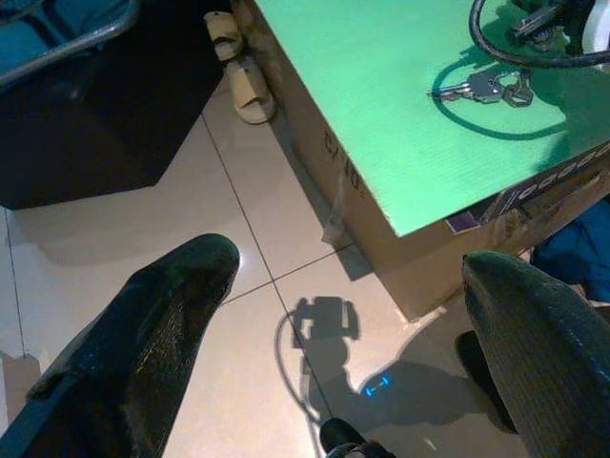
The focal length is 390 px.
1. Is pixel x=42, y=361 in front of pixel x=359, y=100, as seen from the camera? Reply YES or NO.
NO
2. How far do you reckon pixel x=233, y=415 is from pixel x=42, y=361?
It comes to 42.9 cm.
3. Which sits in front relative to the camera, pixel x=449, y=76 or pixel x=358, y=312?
The nearer one is pixel x=449, y=76.
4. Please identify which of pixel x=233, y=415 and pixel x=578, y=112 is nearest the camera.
That would be pixel x=578, y=112.
